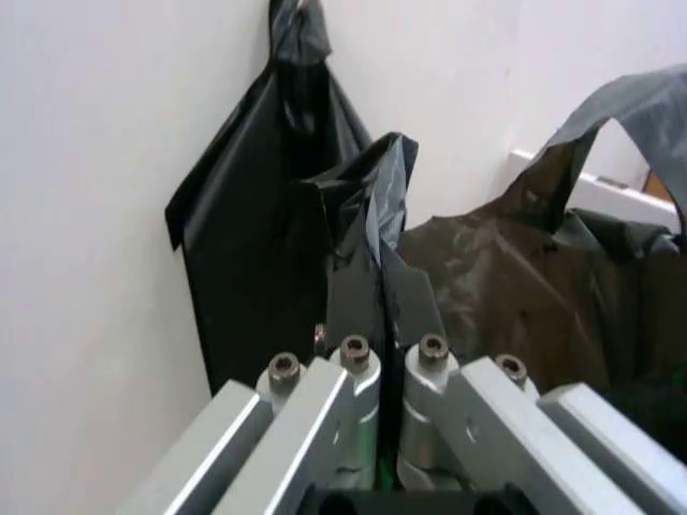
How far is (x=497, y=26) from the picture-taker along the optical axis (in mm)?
563

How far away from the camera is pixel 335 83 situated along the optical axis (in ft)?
1.259

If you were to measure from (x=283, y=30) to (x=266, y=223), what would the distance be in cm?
15.1

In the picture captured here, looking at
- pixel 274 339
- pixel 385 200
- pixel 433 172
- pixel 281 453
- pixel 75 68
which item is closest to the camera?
pixel 281 453

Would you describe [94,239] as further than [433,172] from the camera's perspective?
No

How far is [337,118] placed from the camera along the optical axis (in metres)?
0.389

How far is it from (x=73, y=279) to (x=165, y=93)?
156mm

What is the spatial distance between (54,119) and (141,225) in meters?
0.094

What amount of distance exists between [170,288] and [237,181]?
0.387ft

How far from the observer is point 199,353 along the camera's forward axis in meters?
0.425

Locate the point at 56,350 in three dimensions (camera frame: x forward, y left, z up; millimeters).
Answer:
(331, 275, -64)

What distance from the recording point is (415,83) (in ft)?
1.639

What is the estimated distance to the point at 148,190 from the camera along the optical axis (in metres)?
0.337

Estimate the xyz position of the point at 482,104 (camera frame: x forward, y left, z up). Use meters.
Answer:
(0.602, -0.246, 0.206)

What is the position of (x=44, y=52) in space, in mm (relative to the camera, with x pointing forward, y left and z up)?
(266, 230, 122)

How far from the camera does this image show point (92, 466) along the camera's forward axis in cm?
38.7

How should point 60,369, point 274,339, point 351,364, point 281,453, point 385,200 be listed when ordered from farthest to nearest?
point 274,339 → point 60,369 → point 385,200 → point 351,364 → point 281,453

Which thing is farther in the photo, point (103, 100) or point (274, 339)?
point (274, 339)

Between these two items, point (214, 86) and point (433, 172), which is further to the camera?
point (433, 172)

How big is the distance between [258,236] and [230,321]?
7.9 centimetres

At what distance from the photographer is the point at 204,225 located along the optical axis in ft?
1.131

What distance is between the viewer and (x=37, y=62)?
0.868ft

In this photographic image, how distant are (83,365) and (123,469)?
0.409 ft
